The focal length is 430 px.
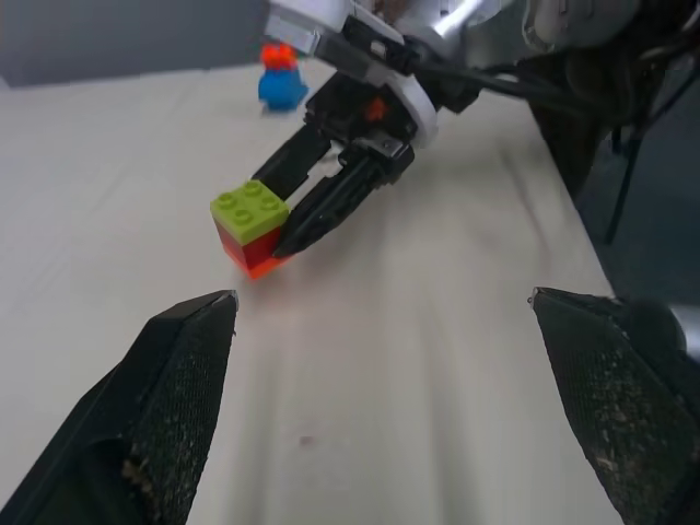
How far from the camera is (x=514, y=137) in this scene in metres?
0.36

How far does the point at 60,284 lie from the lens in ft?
1.00

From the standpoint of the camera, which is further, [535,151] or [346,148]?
[535,151]

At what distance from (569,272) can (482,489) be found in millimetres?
139

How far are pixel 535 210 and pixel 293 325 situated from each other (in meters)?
0.18

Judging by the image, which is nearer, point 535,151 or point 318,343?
point 318,343

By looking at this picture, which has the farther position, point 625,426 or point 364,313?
point 364,313

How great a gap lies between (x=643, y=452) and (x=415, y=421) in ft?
0.47

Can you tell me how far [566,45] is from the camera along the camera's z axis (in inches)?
9.42

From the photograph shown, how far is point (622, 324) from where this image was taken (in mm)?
71

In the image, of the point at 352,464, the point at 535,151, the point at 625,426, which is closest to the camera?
the point at 625,426

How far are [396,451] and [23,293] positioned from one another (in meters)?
0.28

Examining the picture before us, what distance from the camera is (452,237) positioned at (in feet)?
0.93

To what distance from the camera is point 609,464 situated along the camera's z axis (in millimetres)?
73

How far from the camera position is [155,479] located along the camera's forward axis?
0.06m

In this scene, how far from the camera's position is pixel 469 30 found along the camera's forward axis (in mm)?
241

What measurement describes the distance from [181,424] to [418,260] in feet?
0.71

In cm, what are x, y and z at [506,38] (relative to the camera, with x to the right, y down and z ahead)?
(8.8, -12.9, 24.0)

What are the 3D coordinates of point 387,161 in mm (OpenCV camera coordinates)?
(21, -58, 239)

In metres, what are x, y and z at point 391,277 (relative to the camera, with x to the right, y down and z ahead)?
(0.025, 0.006, 0.264)

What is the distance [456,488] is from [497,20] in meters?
0.24

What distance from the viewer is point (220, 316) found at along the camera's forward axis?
92 millimetres

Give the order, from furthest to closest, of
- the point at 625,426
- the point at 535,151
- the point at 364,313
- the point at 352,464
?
the point at 535,151 > the point at 364,313 > the point at 352,464 > the point at 625,426
